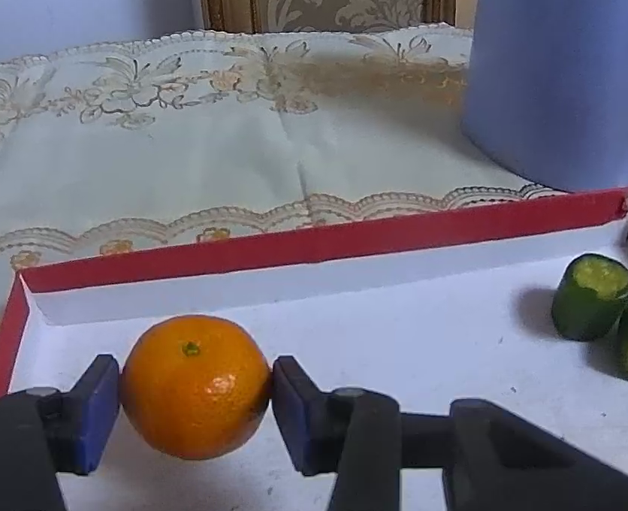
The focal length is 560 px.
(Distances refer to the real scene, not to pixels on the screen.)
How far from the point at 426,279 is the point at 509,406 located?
0.243 feet

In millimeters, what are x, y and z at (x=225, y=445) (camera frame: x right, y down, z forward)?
(-22, 50, 139)

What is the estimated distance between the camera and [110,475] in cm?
18.4

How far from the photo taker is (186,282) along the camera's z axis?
23.8cm

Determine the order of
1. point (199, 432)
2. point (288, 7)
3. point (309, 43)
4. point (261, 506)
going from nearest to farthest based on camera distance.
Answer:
point (199, 432) → point (261, 506) → point (309, 43) → point (288, 7)

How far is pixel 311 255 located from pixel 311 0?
642 mm

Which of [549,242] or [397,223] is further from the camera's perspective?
[549,242]

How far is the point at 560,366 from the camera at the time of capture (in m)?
0.226

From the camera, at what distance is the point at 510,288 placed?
258 millimetres

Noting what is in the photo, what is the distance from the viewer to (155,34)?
0.801m

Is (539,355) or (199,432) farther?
(539,355)

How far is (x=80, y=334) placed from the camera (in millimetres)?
232

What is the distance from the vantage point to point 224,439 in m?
0.138

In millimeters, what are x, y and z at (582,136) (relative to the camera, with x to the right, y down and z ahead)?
(166, -68, 306)

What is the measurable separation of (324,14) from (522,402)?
712 millimetres

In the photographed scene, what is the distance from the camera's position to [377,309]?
248 mm

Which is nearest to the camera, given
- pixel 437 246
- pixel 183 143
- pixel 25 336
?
pixel 25 336

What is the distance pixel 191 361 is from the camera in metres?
0.137

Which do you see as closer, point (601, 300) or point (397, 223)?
point (601, 300)

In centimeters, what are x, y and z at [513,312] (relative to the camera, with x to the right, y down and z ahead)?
(9.3, 2.7, 24.7)

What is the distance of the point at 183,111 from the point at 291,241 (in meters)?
0.207

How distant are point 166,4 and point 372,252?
698 millimetres

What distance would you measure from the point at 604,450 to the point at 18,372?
23.9 cm
